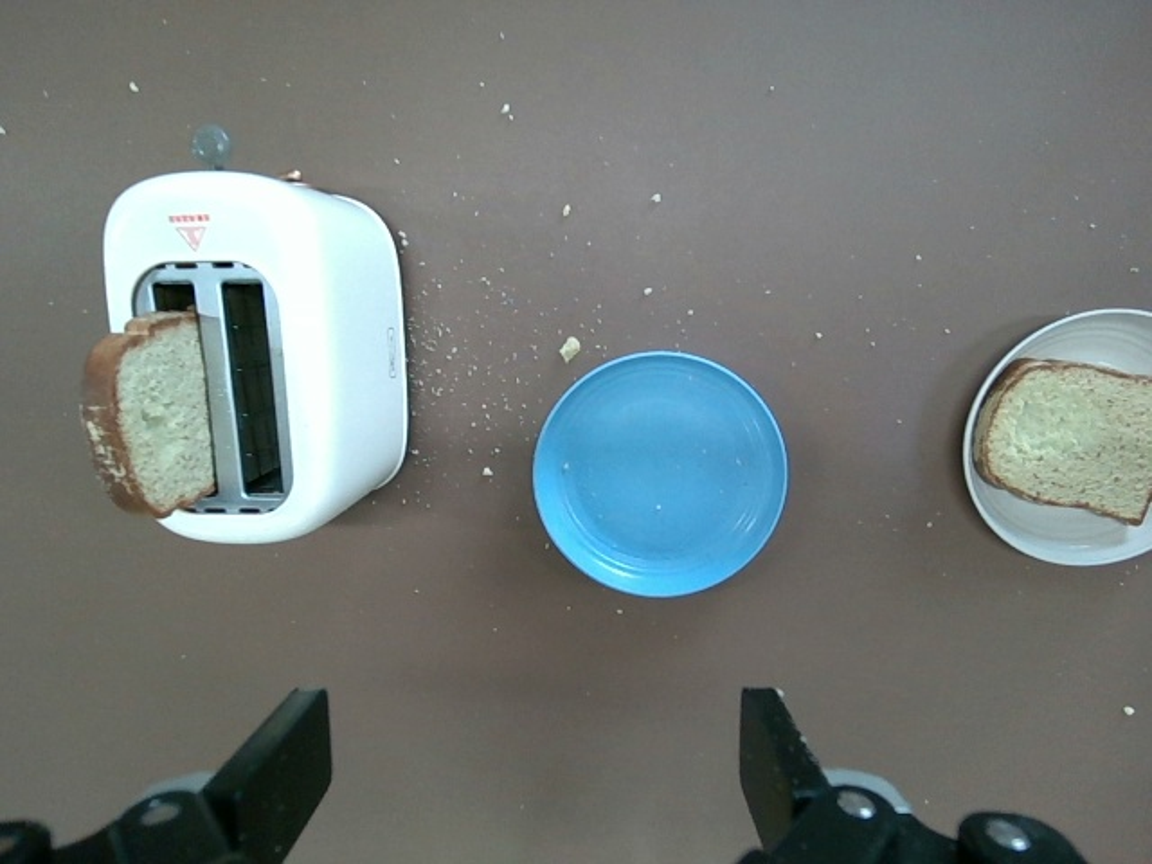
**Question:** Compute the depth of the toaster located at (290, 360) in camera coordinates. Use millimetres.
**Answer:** Around 402 millimetres.

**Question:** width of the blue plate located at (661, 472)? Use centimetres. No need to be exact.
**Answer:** Around 20 centimetres.

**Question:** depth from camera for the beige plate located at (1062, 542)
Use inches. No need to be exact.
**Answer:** Around 22 inches.

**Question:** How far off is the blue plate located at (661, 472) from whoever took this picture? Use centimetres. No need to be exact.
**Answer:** Around 56 centimetres.

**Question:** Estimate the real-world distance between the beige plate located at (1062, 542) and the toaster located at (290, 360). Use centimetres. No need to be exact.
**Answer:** Around 59 centimetres.

